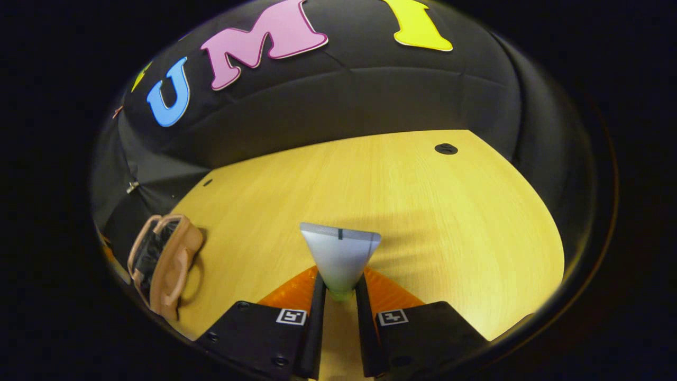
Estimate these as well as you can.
Give me the depth of the table at x=423, y=211.
216 mm or so.
Which one's further back, the surface at x=294, y=257 or the surface at x=321, y=244?
The surface at x=294, y=257 is the more distant one.
Is the surface at x=231, y=130 or the surface at x=285, y=215 the nearer one?
Pretty sure it's the surface at x=285, y=215.
If I'm looking through this camera, how far away is the surface at x=475, y=155?
Estimated at 276 mm.
Could you tell me how far apart the surface at x=328, y=137 and the surface at x=321, y=244 really are?
Close to 450 mm.
Which is nearer in depth, the surface at x=432, y=151 or the surface at x=328, y=137?
The surface at x=432, y=151 is nearer.
